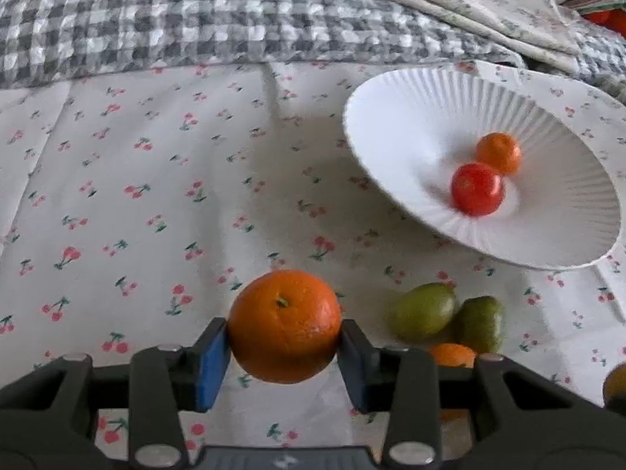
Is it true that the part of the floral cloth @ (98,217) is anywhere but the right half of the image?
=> Yes
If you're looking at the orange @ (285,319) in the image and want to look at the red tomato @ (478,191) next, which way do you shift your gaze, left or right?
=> Right
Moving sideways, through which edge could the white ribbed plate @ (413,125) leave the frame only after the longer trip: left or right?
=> Left
